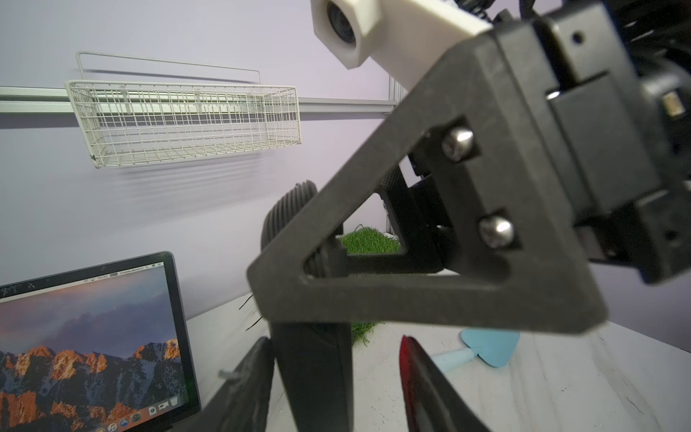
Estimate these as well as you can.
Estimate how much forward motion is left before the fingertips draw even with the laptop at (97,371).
4.4in.
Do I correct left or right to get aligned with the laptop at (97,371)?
Left.
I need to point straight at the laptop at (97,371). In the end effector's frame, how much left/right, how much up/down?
11.2in left, 7.7in down.
